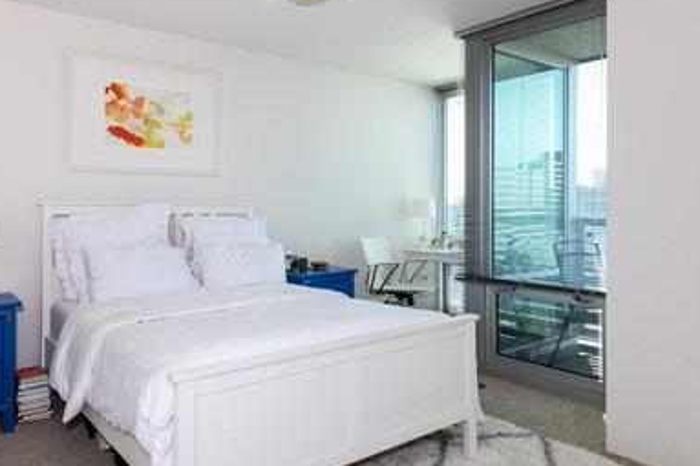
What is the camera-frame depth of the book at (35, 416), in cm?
294.0
